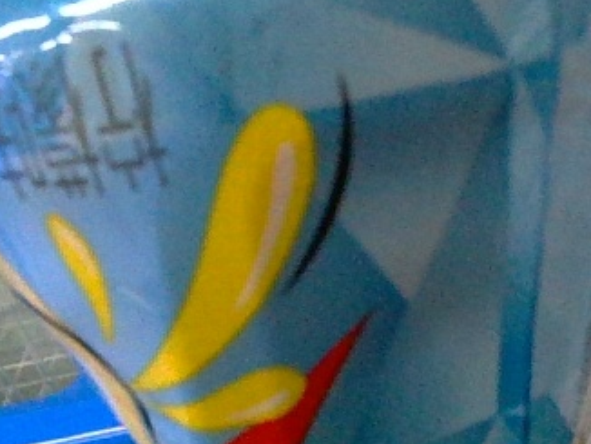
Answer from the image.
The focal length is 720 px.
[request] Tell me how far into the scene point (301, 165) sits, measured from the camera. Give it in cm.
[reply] 5.3 cm
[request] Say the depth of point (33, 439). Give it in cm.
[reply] 36.0 cm
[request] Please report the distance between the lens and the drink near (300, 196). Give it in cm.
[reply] 5.4 cm
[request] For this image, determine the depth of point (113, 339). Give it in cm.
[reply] 6.1 cm
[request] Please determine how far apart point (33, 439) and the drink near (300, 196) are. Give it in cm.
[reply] 34.9 cm
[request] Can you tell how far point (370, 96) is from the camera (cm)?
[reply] 5.2 cm
